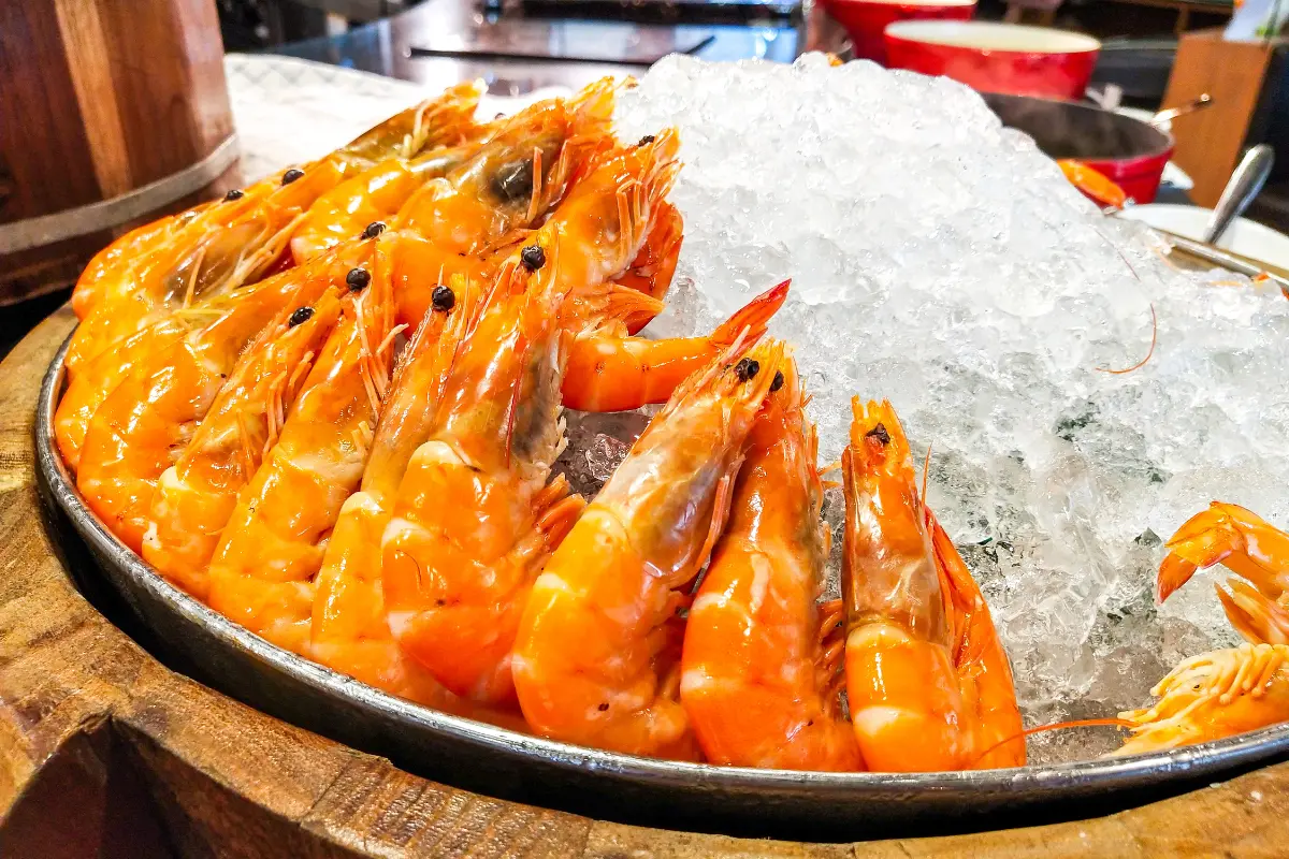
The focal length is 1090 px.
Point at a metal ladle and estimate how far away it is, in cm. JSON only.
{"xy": [1240, 191], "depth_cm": 88.8}
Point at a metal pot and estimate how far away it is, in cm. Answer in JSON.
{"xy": [1091, 140], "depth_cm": 98.4}
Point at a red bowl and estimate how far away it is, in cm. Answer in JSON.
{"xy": [997, 54], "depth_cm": 103.3}
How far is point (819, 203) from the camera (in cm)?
66.4
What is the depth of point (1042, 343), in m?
0.619
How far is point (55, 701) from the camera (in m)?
0.477
